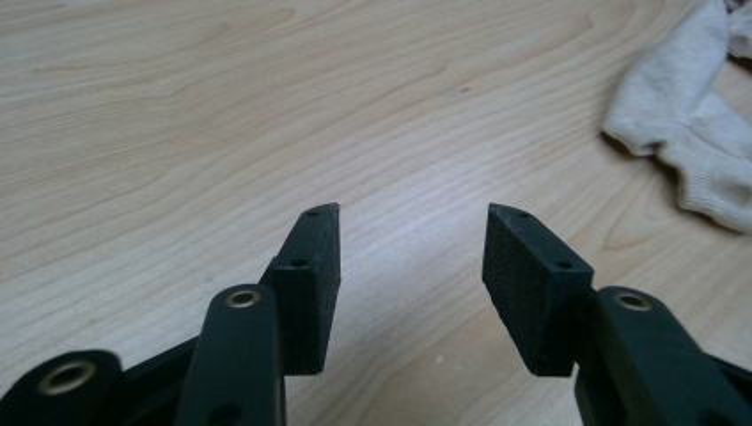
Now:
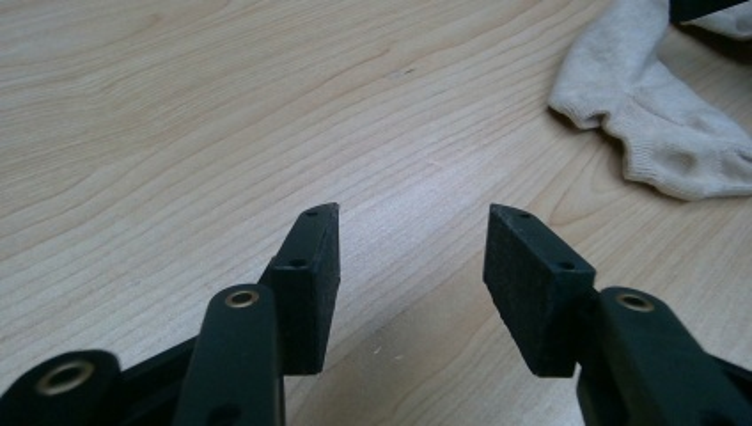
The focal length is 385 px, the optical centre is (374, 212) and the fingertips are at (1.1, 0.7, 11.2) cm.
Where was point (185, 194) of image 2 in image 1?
[254, 196]
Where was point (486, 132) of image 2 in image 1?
[541, 153]
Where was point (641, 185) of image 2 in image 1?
[696, 215]
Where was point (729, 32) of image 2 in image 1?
out of view
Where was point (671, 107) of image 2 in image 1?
[728, 139]
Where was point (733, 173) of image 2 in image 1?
out of view
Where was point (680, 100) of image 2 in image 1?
[736, 132]
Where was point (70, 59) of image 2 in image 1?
[146, 62]
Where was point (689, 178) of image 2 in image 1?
[746, 210]
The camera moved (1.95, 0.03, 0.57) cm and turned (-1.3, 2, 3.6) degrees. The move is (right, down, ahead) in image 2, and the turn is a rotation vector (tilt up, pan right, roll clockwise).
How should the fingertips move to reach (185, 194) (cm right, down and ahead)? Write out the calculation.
Match in image 1: (254, 196)
Lens distortion: small
Without the rotation = (254, 196) rotated by (1.3, -2, -3.6) degrees = (238, 195)
Parallax in x = 238 - 185 = 53 px
Pixels from centre = 238 - 374 = -136 px
Depth = (focal length · move right - pixels from centre · move ahead) / parallax = (385 · 1.95 - (-136) · 0.57) / 53 = (750.75 - (-77.52)) / 53 = 828.27 / 53 = 15.6 cm
Right of the camera = (x - centre x) · depth / focal length = (185 - 374) · 15.6 / 385 = -7.7 cm
Down from the camera = (y - centre y) · depth / focal length = (194 - 212) · 15.6 / 385 = -0.7 cm
Offset = (right, down, depth) - fingertips = (-7.7, -0.7, 15.6) - (1.1, 0.7, 11.2) = (-8.8, -1.4, 4.4) cm
If I closed now, would that point be between the fingertips? no
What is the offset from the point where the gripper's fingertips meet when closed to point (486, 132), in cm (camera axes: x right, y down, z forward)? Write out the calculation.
Match in image 1: (541, 153)
Lens distortion: small
Without the rotation = (541, 153) rotated by (1.3, -2, -3.6) degrees = (522, 135)
Parallax in x = 522 - 486 = 36 px
Pixels from centre = 522 - 374 = 148 px
Depth = (focal length · move right - pixels from centre · move ahead) / parallax = (385 · 1.95 - 148 · 0.57) / 36 = (750.75 - 84.36) / 36 = 666.39 / 36 = 18.5 cm
Right of the camera = (x - centre x) · depth / focal length = (486 - 374) · 18.5 / 385 = 5.4 cm
Down from the camera = (y - centre y) · depth / focal length = (132 - 212) · 18.5 / 385 = -3.8 cm
Offset = (right, down, depth) - fingertips = (5.4, -3.8, 18.5) - (1.1, 0.7, 11.2) = (4.3, -4.5, 7.3) cm
If I closed now, would that point be between the fingertips? no
